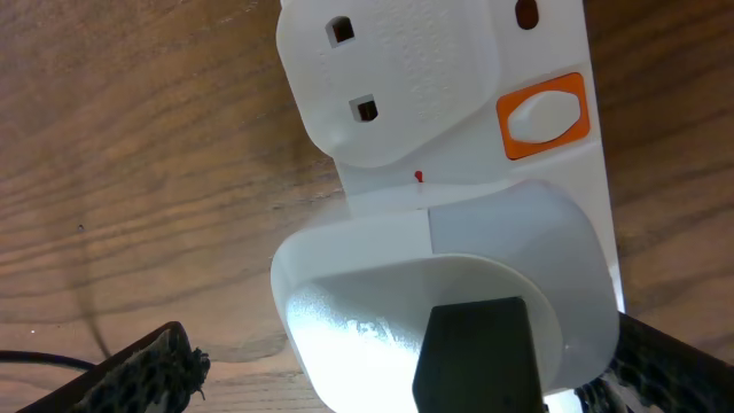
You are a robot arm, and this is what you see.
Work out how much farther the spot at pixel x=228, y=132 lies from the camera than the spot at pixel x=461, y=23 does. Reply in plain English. Estimated 5.4 cm.
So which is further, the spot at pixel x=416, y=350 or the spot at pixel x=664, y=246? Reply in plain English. That's the spot at pixel x=664, y=246.
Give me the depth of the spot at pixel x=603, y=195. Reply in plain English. Roughly 9.3 cm.
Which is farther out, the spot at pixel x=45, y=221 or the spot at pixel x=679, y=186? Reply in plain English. That would be the spot at pixel x=45, y=221.
